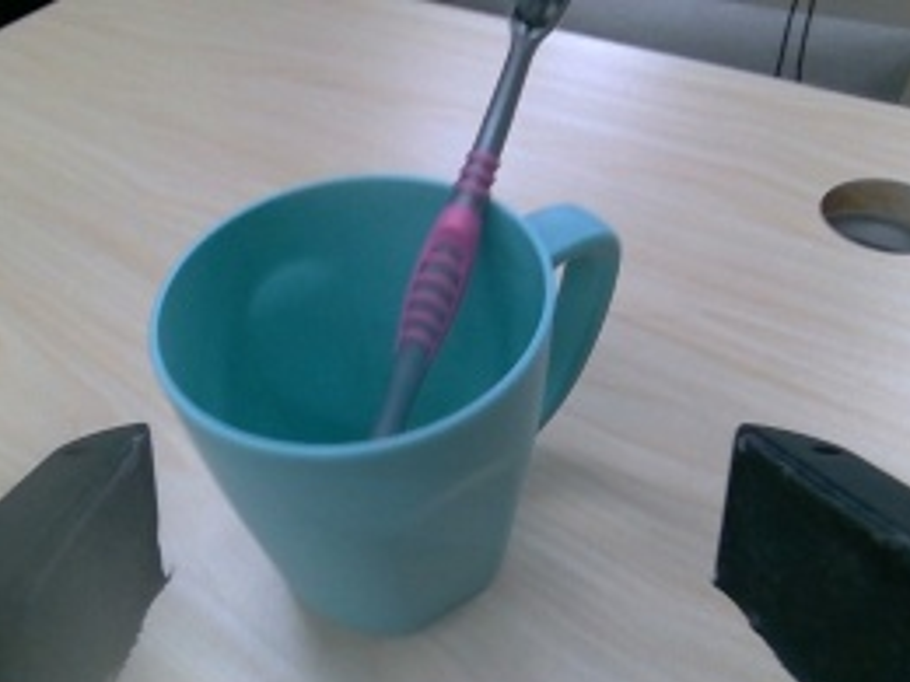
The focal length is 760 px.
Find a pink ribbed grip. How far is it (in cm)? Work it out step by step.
Pixel: (449, 253)
Edges: (417, 343), (482, 151)
Apparent span = √((482 - 417)² + (343 - 151)²) = 203 px
Real span ≈ 4.6 cm
Depth = focal length · real span / apparent span = 760 · 4.6 / 203 = 17.2 cm
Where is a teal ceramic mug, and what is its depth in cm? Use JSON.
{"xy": [376, 515], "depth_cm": 15.4}
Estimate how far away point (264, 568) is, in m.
0.24
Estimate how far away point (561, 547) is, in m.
0.23
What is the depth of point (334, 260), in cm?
20.4
